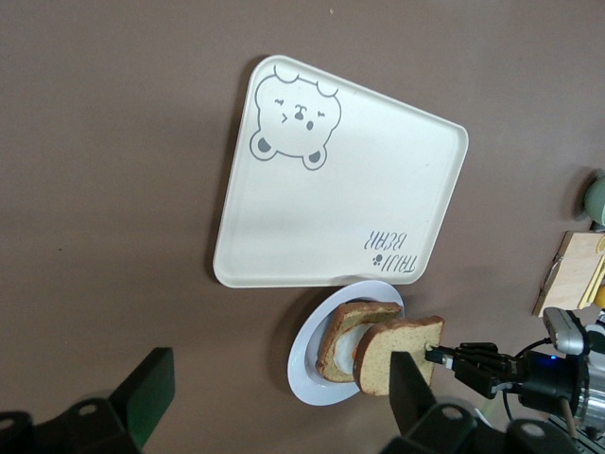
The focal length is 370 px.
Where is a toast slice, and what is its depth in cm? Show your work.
Pixel: (352, 317)
Edges: (323, 376), (374, 301)
Apparent size = √((374 − 323)² + (376 − 301)²) = 91 px
Actual size ≈ 13.4 cm
Distance from the camera = focal length × actual size ÷ apparent size = 370 × 13.4 ÷ 91 = 54.5 cm
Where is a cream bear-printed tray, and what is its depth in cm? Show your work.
Pixel: (345, 172)
Edges: (323, 285), (363, 88)
Apparent size = √((363 − 323)² + (285 − 88)²) = 201 px
Actual size ≈ 26.9 cm
Distance from the camera = focal length × actual size ÷ apparent size = 370 × 26.9 ÷ 201 = 49.5 cm
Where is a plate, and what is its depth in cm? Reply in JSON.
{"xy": [309, 387], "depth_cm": 54.7}
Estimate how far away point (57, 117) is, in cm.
30.8
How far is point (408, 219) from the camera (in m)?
0.578
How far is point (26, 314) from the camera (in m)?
0.346
